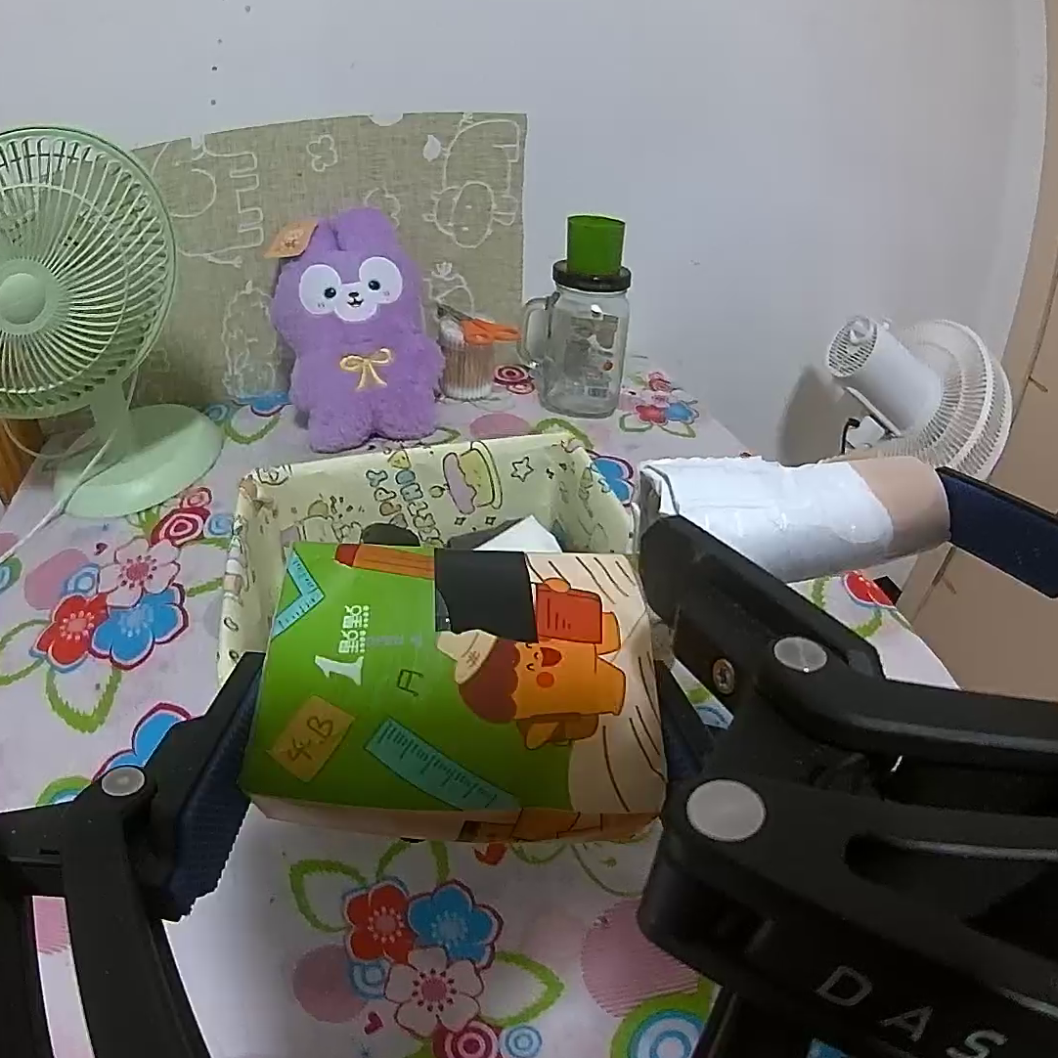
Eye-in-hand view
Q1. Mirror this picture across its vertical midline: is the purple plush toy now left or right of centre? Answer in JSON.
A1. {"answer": "right"}

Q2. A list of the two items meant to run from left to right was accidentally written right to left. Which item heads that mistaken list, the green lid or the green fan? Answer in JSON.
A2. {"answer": "the green lid"}

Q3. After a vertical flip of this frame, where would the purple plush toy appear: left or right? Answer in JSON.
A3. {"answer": "left"}

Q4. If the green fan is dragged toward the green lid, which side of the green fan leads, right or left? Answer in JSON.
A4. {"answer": "right"}

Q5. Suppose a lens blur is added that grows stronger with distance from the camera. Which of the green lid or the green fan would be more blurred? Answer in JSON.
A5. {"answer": "the green lid"}

